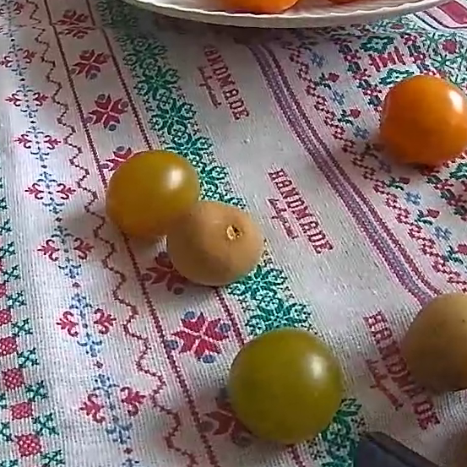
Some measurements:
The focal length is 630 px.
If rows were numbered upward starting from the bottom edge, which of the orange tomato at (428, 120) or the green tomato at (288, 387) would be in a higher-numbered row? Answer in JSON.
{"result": "the orange tomato"}
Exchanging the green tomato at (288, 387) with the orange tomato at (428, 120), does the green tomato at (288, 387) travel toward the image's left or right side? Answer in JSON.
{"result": "right"}
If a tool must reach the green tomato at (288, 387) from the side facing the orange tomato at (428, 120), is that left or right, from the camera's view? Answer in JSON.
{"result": "right"}
